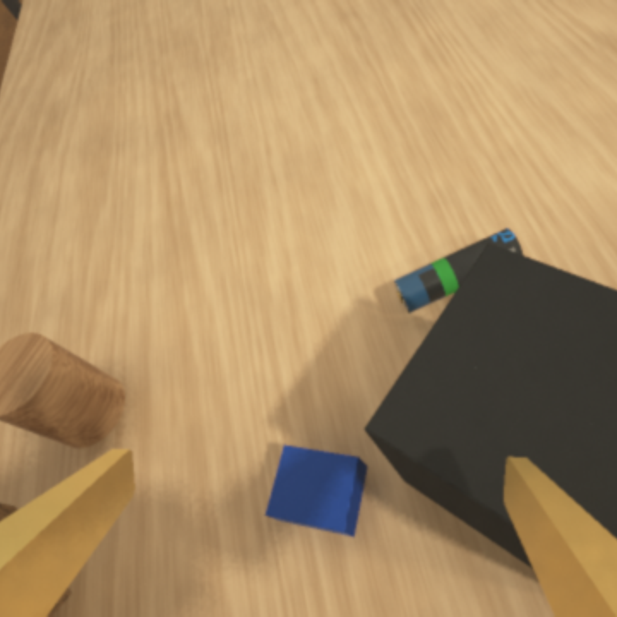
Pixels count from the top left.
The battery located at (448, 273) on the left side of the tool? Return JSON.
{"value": false}
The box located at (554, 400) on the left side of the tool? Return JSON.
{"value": false}
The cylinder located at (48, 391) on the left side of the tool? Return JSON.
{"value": true}
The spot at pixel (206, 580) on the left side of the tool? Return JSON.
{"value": true}
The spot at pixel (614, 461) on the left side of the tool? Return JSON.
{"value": false}
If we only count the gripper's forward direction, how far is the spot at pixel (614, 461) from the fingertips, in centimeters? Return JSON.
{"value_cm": 1.3}
